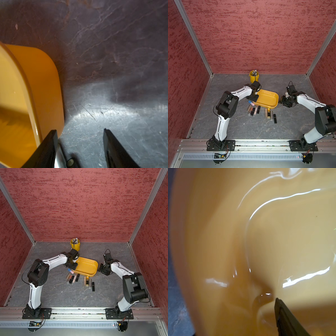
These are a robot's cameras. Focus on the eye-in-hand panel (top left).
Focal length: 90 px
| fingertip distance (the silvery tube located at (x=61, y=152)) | 11.8 centimetres |
